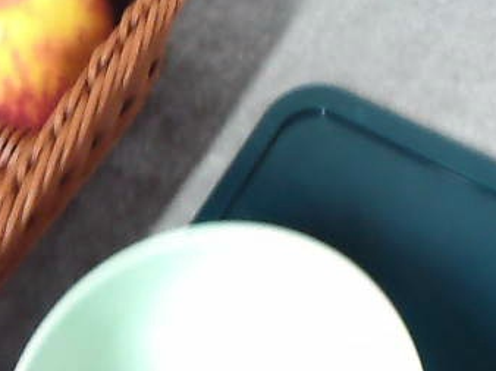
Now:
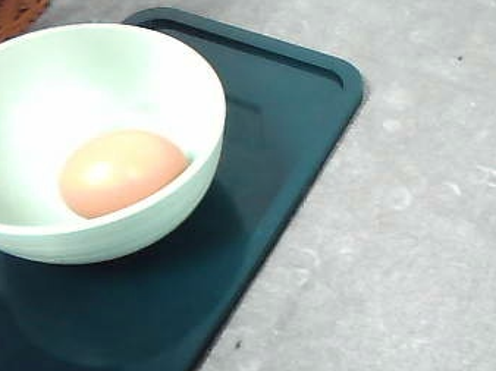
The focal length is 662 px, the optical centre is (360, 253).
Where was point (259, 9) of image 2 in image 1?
[458, 74]
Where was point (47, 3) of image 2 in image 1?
[162, 66]
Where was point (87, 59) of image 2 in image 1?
[220, 274]
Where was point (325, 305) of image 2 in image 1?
out of view
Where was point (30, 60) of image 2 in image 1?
[141, 287]
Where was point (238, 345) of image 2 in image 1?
out of view
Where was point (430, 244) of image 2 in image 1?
out of view
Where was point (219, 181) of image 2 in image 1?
out of view
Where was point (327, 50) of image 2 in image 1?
out of view
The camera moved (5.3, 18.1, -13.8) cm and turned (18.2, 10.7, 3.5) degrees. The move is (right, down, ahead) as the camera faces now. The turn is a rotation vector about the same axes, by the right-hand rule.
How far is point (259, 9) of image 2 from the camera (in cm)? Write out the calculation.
Same point in image 1: (458, 74)
Lens distortion: small
Corrected for the turn = (458, 74) rotated by (-18.2, -10.7, -3.5) degrees = (327, 288)
Disparity in y = 288 - 9 = 279 px
Pixels from centre = 288 - 253 = 35 px
Depth = (focal length × move down - pixels from centre × move ahead) / disparity = (662 × 18.1 - 35 × (-13.8)) / 279 = (11982.2 - (-483)) / 279 = 12465.2 / 279 = 44.7 cm
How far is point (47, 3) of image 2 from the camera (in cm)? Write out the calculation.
Same point in image 1: (162, 66)
Lens distortion: small
Corrected for the turn = (162, 66) rotated by (-18.2, -10.7, -3.5) degrees = (22, 292)
Disparity in y = 292 - 3 = 289 px
Pixels from centre = 292 - 253 = 39 px
Depth = (focal length × move down - pixels from centre × move ahead) / disparity = (662 × 18.1 - 39 × (-13.8)) / 289 = (11982.2 - (-538.2)) / 289 = 12520.4 / 289 = 43.3 cm
